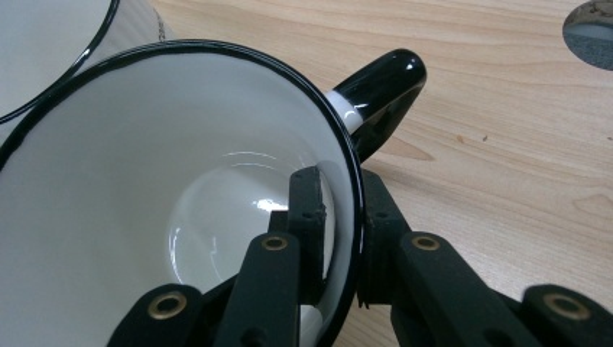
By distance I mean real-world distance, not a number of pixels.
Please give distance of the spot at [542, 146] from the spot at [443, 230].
approximately 7 centimetres
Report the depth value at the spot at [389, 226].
approximately 7 centimetres
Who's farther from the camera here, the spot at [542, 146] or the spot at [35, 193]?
the spot at [542, 146]
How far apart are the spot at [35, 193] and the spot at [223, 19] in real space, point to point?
approximately 19 centimetres
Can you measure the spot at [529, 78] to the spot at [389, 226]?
approximately 15 centimetres
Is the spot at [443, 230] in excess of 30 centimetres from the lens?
no
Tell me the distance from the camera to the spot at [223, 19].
approximately 23 centimetres
